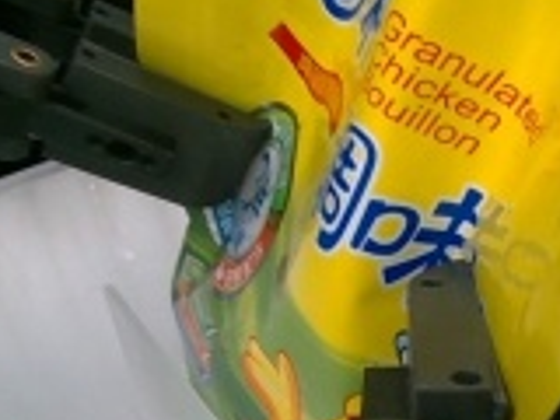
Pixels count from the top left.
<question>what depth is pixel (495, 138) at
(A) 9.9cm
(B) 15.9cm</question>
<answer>A</answer>
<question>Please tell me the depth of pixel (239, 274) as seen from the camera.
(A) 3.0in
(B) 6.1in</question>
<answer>B</answer>
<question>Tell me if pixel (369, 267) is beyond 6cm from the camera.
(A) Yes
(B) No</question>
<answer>A</answer>
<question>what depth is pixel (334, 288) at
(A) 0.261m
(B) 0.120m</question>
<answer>B</answer>
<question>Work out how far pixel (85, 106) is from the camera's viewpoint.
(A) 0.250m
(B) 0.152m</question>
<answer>B</answer>
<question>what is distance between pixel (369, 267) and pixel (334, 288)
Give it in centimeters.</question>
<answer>0.7cm</answer>
